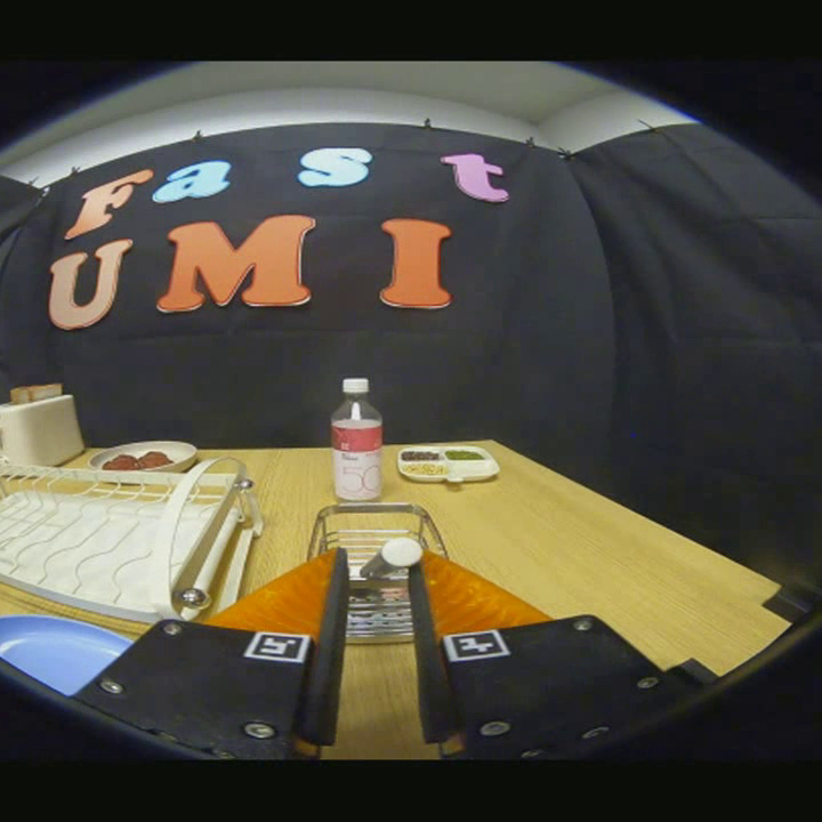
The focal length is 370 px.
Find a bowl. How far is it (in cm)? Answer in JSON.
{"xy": [145, 457], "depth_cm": 57.5}
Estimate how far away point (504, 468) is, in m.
0.629
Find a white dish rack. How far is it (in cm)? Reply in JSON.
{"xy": [77, 531], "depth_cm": 31.0}
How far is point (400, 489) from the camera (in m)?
0.530
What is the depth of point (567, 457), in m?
0.854
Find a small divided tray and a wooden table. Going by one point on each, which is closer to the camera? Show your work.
Small divided tray: pixel (448, 462), depth ≈ 61.6 cm
Wooden table: pixel (596, 548), depth ≈ 32.6 cm
Depths: 32.6 < 61.6
Answer: wooden table
